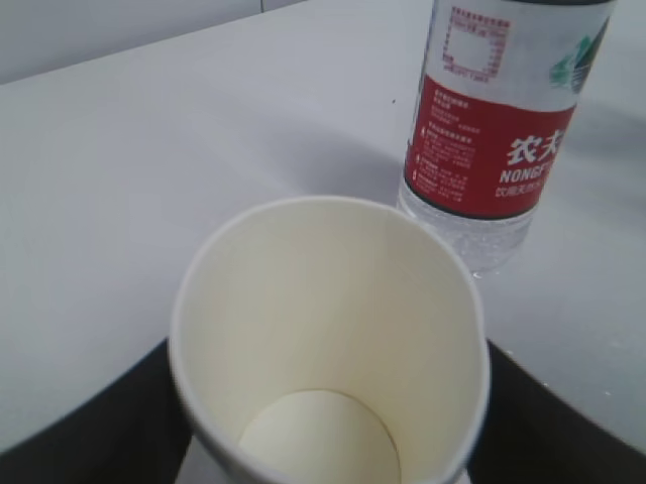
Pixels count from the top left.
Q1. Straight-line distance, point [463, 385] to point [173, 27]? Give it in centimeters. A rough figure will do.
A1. 44 centimetres

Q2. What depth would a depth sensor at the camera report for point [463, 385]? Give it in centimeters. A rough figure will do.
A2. 11 centimetres

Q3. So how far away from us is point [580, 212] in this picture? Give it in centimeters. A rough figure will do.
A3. 27 centimetres

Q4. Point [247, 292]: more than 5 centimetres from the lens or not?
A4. yes

